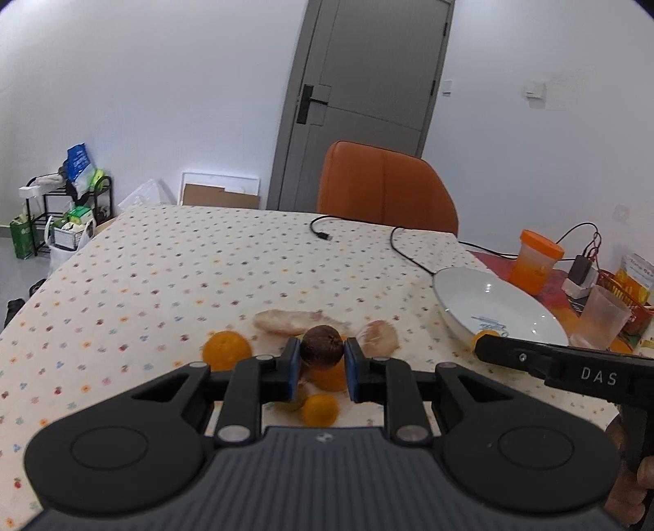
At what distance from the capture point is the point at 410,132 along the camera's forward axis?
5.524 ft

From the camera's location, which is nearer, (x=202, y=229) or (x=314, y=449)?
(x=314, y=449)

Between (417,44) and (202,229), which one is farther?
(417,44)

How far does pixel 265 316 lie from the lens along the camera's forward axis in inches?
10.31

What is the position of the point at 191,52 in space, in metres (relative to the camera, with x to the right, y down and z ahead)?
(-0.729, -1.209, 1.222)

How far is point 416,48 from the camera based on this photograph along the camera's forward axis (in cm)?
141.1

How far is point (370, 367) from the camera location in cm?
10.7

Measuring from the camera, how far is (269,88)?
1432mm

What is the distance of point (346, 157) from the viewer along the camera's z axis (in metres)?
0.685

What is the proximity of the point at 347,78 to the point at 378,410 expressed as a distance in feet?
5.694

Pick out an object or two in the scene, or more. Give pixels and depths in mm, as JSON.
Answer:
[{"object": "dark brown round fruit", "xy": [321, 345], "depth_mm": 138}]

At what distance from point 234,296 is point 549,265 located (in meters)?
0.556

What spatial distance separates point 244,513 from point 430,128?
1.994 metres

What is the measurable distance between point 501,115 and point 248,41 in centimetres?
134.6

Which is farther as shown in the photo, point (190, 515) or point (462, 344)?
point (462, 344)

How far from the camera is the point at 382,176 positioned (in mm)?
781

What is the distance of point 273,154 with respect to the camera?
63.90 inches

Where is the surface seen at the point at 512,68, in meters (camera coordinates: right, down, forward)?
(0.844, -0.921, 0.942)
